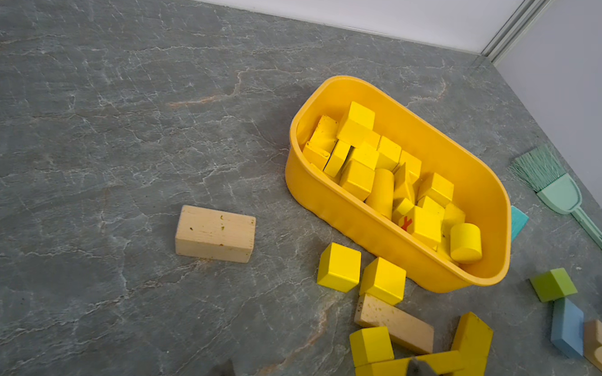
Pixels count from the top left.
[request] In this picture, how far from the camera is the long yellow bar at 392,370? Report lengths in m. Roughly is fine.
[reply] 0.23 metres
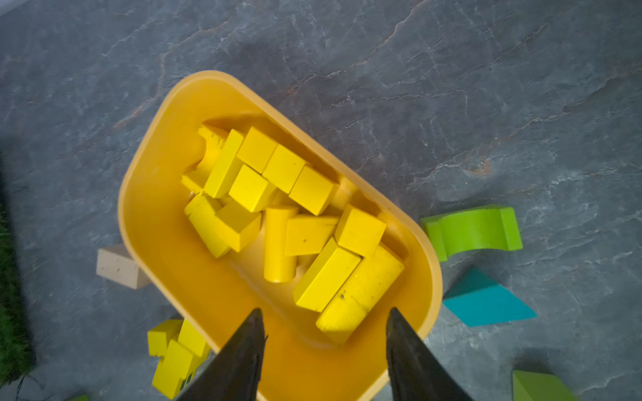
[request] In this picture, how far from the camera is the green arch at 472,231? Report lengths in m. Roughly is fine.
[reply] 0.18 metres
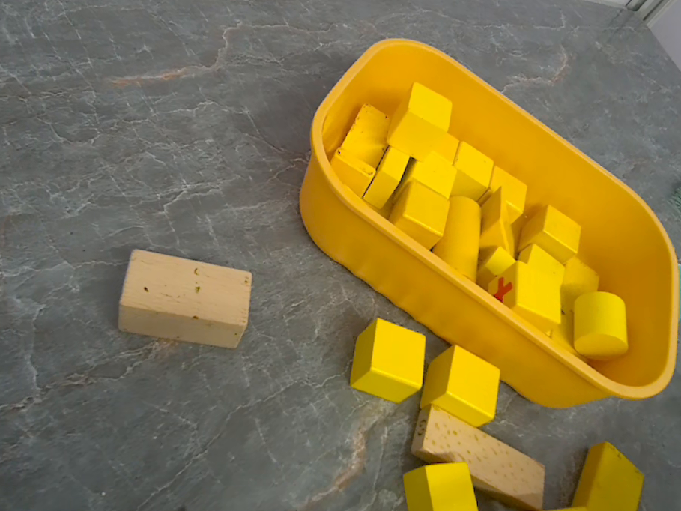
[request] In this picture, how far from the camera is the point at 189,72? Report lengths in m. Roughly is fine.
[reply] 0.35 metres
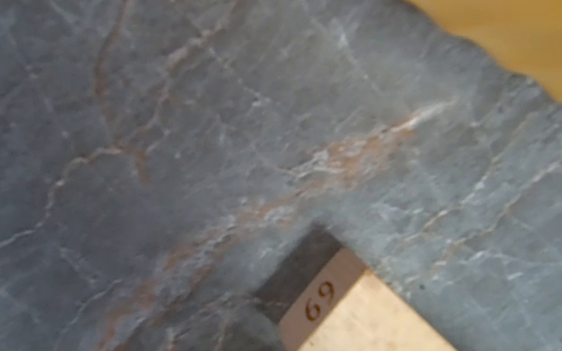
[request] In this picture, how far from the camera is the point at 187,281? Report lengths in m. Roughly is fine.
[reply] 0.09 metres
